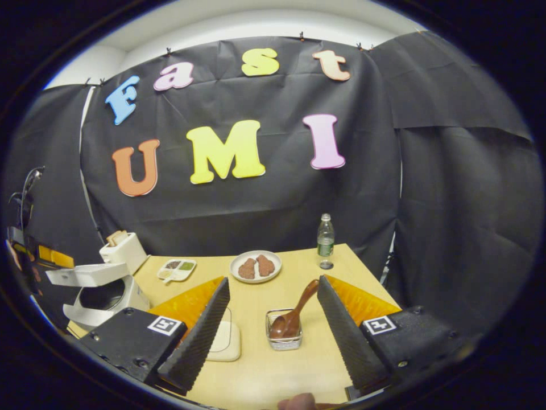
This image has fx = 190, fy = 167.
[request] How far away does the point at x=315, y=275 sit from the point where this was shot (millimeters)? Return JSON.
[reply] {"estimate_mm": 583}
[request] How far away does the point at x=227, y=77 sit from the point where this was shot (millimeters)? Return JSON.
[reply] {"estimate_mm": 707}
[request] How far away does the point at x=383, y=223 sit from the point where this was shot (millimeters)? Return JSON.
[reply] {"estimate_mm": 894}
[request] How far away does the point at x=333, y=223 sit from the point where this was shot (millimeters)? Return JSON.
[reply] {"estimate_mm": 883}
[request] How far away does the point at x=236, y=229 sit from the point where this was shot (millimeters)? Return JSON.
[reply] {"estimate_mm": 844}
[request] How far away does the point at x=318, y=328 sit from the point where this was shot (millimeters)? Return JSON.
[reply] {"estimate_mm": 349}
